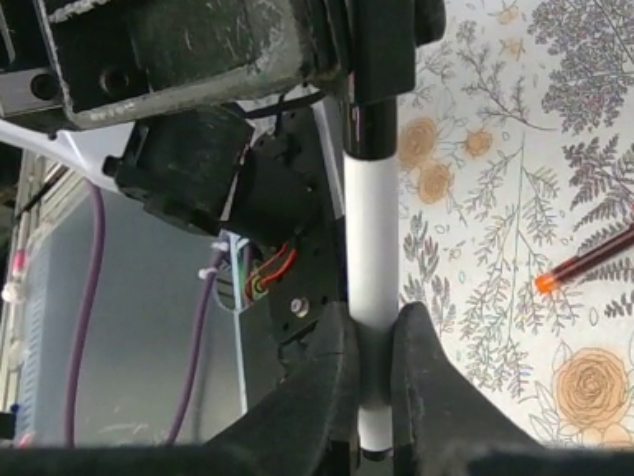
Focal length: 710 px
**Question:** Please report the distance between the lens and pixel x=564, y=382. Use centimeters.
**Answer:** Around 35.0 centimeters

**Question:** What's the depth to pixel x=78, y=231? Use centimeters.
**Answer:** Around 86.6 centimeters

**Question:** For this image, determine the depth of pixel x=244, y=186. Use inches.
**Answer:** Around 19.4 inches

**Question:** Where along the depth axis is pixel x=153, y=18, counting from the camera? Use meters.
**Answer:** Around 0.145 meters

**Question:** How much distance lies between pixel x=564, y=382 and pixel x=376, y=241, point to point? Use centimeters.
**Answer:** Around 26.5 centimeters

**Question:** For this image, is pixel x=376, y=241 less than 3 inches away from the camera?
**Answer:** No

